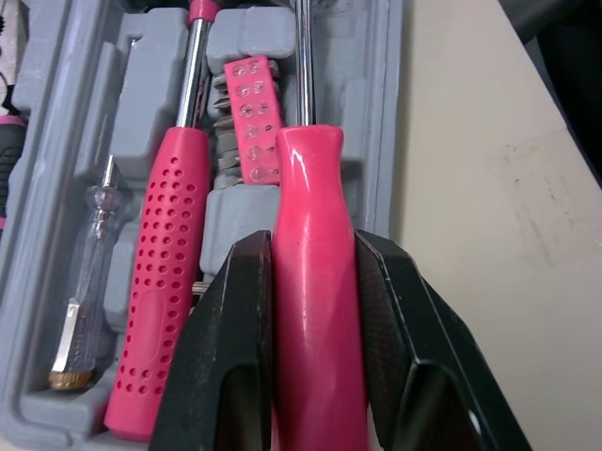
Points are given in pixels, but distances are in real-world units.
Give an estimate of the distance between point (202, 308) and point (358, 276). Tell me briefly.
They're about 3.7cm apart.
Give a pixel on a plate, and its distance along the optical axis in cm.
This image doesn't seem to have a plate in it.
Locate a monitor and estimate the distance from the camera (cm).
I don't see a monitor.
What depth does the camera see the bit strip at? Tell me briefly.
It's 11.8cm away.
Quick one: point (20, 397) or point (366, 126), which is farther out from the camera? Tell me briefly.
Farther: point (366, 126)
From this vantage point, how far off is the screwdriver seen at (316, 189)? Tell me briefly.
Estimated at 9.0cm.
